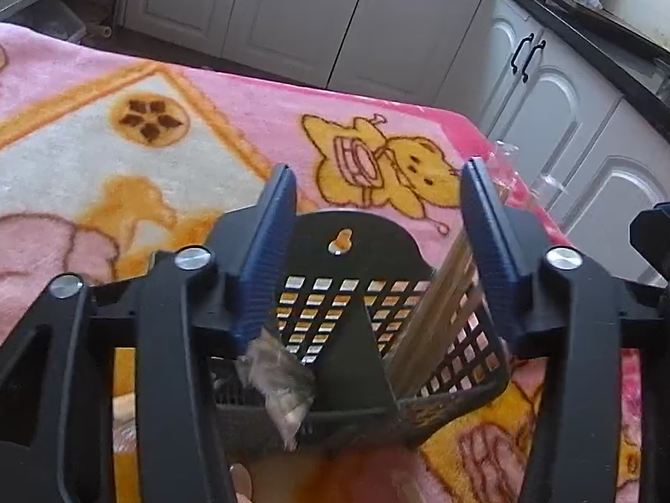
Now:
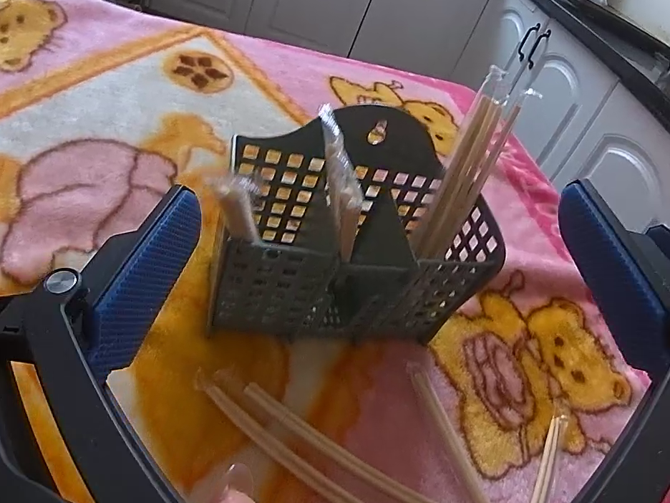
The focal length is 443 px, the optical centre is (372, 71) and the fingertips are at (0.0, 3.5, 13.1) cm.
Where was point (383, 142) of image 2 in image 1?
[348, 252]
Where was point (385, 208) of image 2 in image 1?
[356, 323]
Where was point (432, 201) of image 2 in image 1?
[417, 309]
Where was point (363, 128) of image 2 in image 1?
[324, 237]
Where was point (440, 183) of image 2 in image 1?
[427, 286]
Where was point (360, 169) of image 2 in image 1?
[322, 281]
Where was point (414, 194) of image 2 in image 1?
[395, 299]
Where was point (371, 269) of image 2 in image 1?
[340, 414]
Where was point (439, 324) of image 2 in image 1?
[431, 430]
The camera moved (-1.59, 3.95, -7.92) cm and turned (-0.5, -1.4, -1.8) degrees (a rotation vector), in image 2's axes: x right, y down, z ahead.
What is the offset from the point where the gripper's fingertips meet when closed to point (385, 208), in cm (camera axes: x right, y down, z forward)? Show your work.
Same point in image 1: (356, 323)
Lens distortion: too large to triangulate
Depth by eye ≈ 28.9 cm
Right of the camera ≈ 0.9 cm
Down from the camera ≈ 9.2 cm
Offset = (right, down, depth) - fingertips = (0.9, 9.2, 28.9) - (0.0, 3.5, 13.1) = (0.9, 5.7, 15.8) cm
Between the fingers? no
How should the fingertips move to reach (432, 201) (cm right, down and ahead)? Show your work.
Same point in image 1: (417, 309)
Lens distortion: too large to triangulate
Depth by eye ≈ 30.2 cm
Right of the camera ≈ 4.3 cm
Down from the camera ≈ 9.2 cm
Offset = (right, down, depth) - fingertips = (4.3, 9.2, 30.2) - (0.0, 3.5, 13.1) = (4.3, 5.7, 17.1) cm
Between the fingers? no
